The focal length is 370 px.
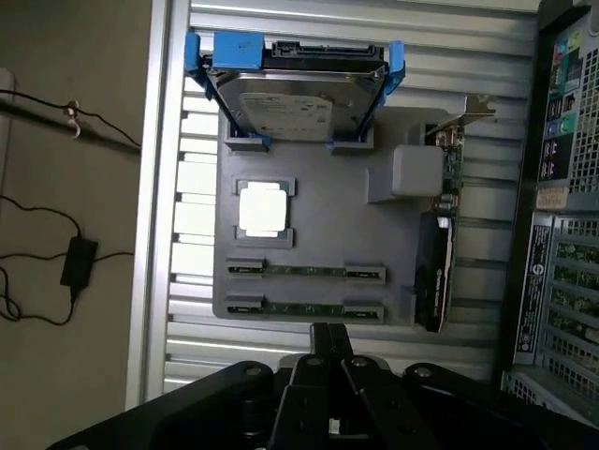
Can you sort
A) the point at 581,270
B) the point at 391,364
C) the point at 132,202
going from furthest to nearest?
the point at 132,202
the point at 391,364
the point at 581,270

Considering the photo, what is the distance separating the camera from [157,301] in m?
0.36

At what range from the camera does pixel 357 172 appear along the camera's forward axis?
34.4 centimetres

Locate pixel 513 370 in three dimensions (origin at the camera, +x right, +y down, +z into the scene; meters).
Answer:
(0.200, 0.131, 0.339)

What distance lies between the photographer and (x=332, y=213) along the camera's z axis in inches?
13.61

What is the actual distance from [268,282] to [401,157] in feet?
0.62

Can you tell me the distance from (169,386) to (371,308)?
216 millimetres

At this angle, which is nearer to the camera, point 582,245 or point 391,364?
point 582,245

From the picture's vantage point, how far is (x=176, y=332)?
36.5cm

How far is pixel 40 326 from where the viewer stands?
1240mm

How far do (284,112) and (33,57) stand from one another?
139.3cm

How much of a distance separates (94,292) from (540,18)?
1.33 m

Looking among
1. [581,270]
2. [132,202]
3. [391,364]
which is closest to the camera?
[581,270]

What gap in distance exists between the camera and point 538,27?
1.073ft

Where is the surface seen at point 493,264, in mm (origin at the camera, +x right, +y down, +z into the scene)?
(190, 35, 357)

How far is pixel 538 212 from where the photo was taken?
1.089ft

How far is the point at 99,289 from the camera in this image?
122.3 cm

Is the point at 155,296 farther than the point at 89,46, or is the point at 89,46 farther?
the point at 89,46

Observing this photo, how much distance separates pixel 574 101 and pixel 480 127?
7.5 cm

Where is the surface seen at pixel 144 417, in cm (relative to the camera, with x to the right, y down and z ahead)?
(-3.4, 4.2, 8.1)

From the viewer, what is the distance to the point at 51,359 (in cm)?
124.7

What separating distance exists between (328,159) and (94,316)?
46.94 inches

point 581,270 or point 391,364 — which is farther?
point 391,364
